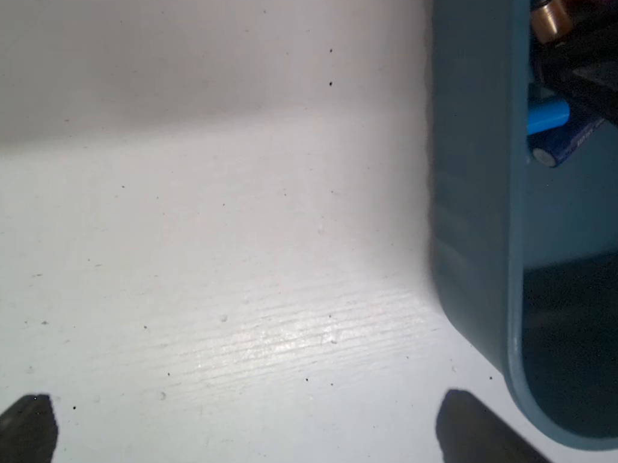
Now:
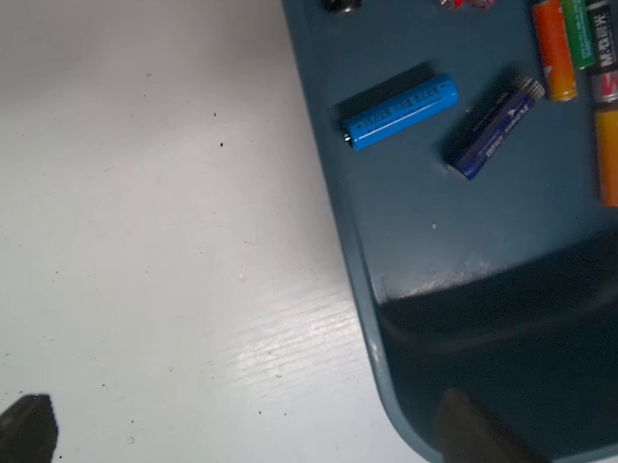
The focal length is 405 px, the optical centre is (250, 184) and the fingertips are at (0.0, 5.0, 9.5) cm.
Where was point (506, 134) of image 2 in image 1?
[595, 129]
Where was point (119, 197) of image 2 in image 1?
[212, 116]
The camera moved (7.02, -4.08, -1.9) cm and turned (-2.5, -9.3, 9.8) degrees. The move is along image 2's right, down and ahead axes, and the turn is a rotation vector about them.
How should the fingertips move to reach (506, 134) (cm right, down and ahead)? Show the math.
In image 1: (595, 129)
Lens distortion: small
Without the rotation = (595, 129) rotated by (2.5, 9.3, -9.8) degrees = (713, 24)
Disparity in x = 713 - 506 = 207 px
Pixels from centre = 713 - 250 = 463 px
Depth = (focal length * move right - pixels from centre * move ahead) / disparity = (405 * 7.02 - 463 * (-1.9)) / 207 = (2843.1 - (-879.7)) / 207 = 3722.8 / 207 = 18.0 cm
Right of the camera = (x - centre x) * depth / focal length = (506 - 250) * 18.0 / 405 = 11.4 cm
Down from the camera = (y - centre y) * depth / focal length = (134 - 184) * 18.0 / 405 = -2.2 cm
From the fingertips = (right, down, depth) - fingertips = (11.4, -2.2, 18.0) - (0.0, 5.0, 9.5) = (11.4, -7.2, 8.5) cm
Between the fingers? no
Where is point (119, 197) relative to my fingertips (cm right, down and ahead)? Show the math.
In image 1: (212, 116)
Lens distortion: small
Without the rotation = (212, 116) rotated by (2.5, 9.3, -9.8) degrees = (265, 100)
Disparity in x = 265 - 119 = 146 px
Pixels from centre = 265 - 250 = 15 px
Depth = (focal length * move right - pixels from centre * move ahead) / disparity = (405 * 7.02 - 15 * (-1.9)) / 146 = (2843.1 - (-28.5)) / 146 = 2871.6 / 146 = 19.7 cm
Right of the camera = (x - centre x) * depth / focal length = (119 - 250) * 19.7 / 405 = -6.4 cm
Down from the camera = (y - centre y) * depth / focal length = (197 - 184) * 19.7 / 405 = 0.6 cm
From the fingertips = (right, down, depth) - fingertips = (-6.4, 0.6, 19.7) - (0.0, 5.0, 9.5) = (-6.4, -4.4, 10.2) cm
Between the fingers? no
